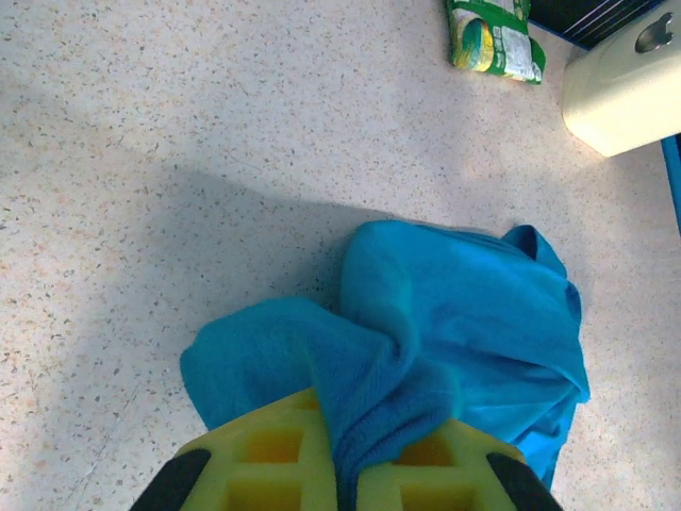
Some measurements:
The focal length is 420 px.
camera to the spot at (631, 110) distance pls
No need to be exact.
51 cm
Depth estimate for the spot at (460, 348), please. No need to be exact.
37 cm
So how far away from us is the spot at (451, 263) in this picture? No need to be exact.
38 cm
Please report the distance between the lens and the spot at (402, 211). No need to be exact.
40 cm
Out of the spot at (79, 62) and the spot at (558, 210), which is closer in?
the spot at (79, 62)
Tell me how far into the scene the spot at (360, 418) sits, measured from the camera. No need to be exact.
7 cm
